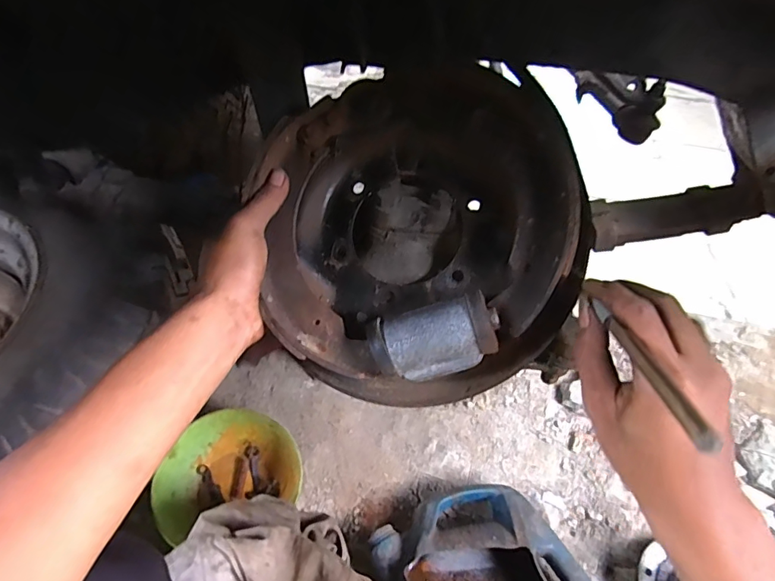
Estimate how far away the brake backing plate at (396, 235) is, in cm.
36.2
